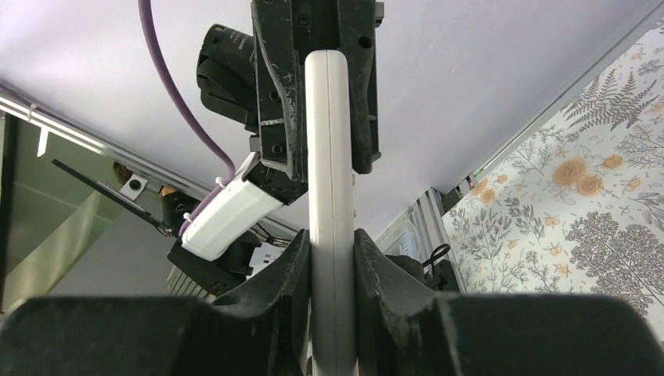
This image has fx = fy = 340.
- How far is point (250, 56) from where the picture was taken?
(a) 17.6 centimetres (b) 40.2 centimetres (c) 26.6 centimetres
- c
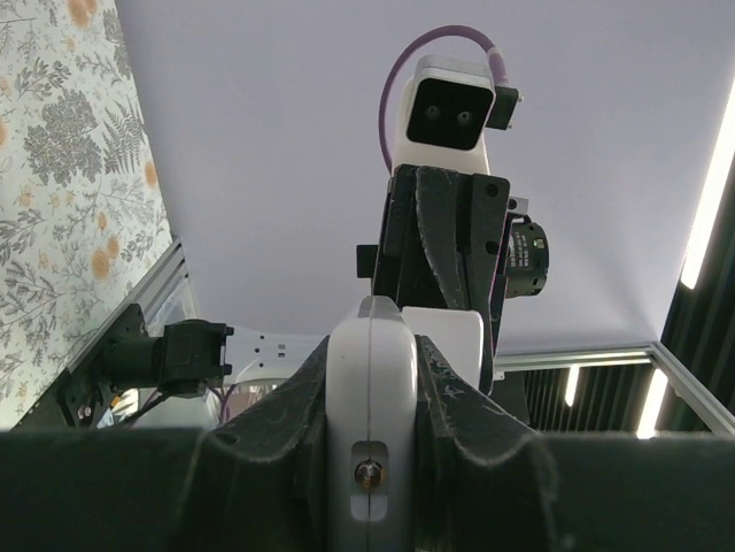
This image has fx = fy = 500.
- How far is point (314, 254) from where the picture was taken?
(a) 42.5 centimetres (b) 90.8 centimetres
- b
